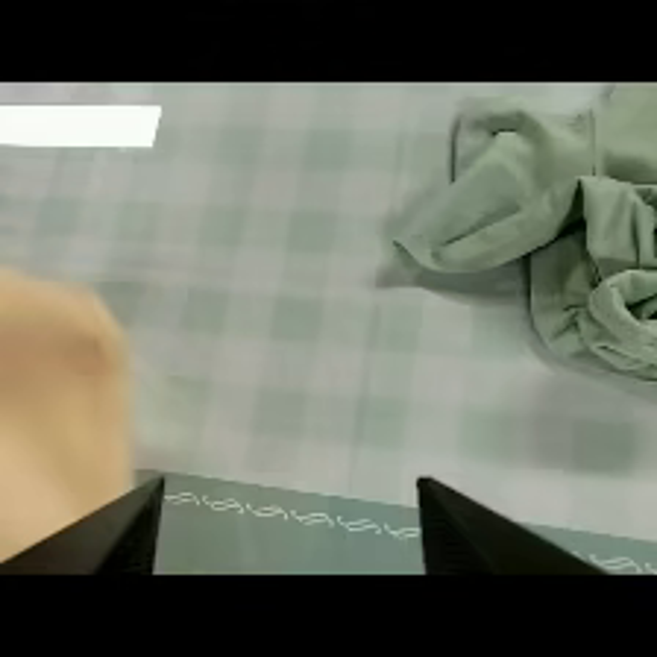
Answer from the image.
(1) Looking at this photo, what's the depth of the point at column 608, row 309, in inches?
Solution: Around 17.5 inches.
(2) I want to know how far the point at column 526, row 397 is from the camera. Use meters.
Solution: Around 0.492 meters.
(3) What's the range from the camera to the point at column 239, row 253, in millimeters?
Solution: Around 577 millimeters.
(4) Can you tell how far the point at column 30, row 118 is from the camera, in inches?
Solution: Around 26.3 inches.
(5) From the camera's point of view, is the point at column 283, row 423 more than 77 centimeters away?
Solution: Nope.
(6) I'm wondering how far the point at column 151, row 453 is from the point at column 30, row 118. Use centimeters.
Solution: Around 37.0 centimeters.
